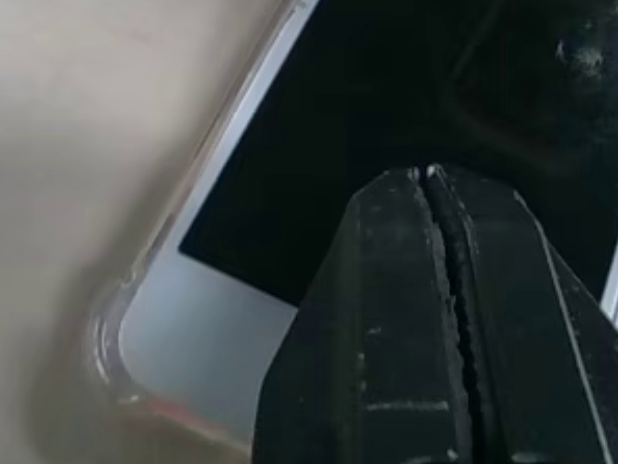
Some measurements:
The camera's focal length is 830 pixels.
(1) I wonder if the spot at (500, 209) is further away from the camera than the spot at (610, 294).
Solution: No.
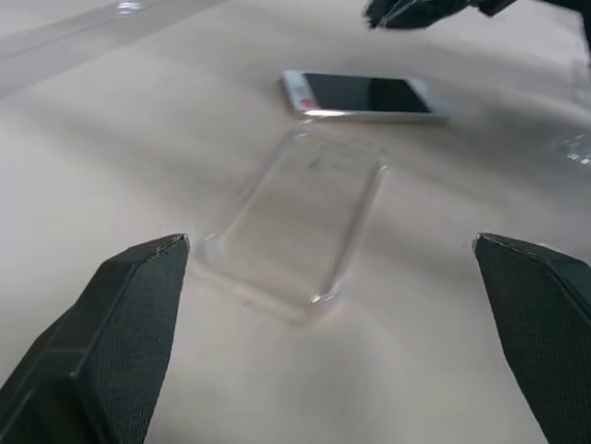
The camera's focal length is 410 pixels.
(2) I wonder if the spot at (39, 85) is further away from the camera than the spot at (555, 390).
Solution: Yes.
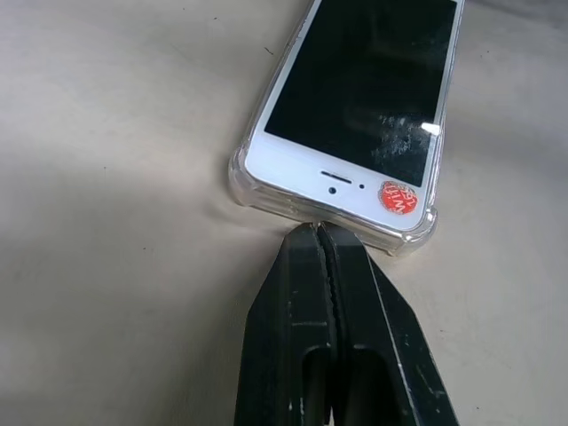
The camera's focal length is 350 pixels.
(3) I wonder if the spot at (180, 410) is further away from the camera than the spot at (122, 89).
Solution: No.
